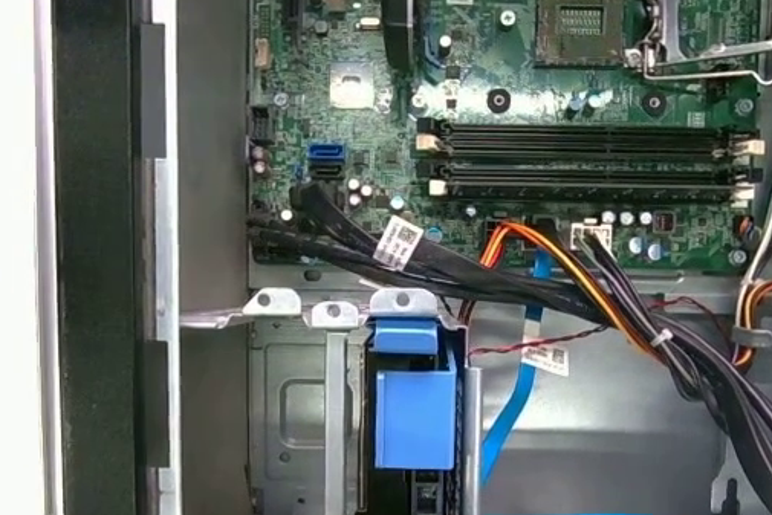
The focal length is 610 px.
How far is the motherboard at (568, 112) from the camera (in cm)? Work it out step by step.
Real span ≈ 24.5 cm
Endpoints: (249, 112), (755, 112)
Apparent span = 755 - 249 = 506 px
Distance = focal length · real span / apparent span = 610 · 24.5 / 506 = 29.5 cm
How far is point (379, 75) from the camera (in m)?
0.295
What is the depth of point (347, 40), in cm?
29.4
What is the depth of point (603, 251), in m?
0.260
